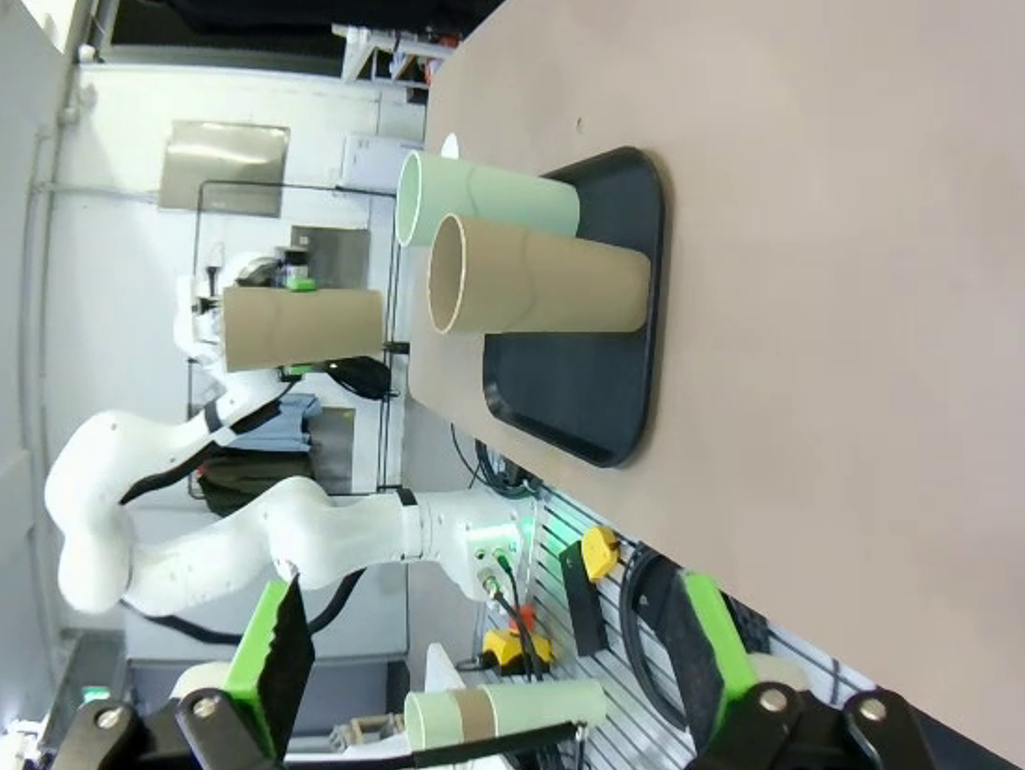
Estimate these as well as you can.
Prompt: For a two-finger grasp, how wide is the tan cup seen at (502, 278) in centimeters? Roughly is fine.
Response: Around 7 centimetres.

Prompt: The tray seen at (573, 390) to the tan cup seen at (502, 278), how far in centimeters? Roughly is fine.
Response: Around 21 centimetres.

Prompt: wondering how long the tan cup seen at (502, 278) is
Use centimeters. Roughly is fine.
Response: Around 17 centimetres.

Prompt: The tan cup seen at (502, 278) is how far from the camera in centimeters? Roughly is fine.
Response: Around 44 centimetres.

